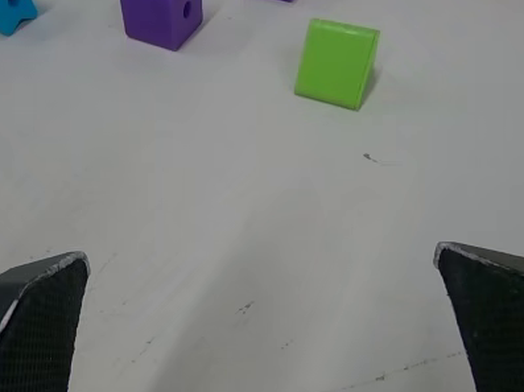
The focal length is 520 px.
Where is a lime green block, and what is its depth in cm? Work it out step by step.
Location: (338, 53)
Edge pixels: (326, 101), (346, 24)
Size in the image = √((346 − 326)² + (101 − 24)²) = 80 px
Actual size ≈ 3.2 cm
Distance from the camera = focal length × actual size ÷ size in the image = 520 × 3.2 ÷ 80 = 20.8 cm
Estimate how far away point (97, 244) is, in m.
0.18
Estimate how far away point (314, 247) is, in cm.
17.7
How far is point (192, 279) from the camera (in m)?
0.17
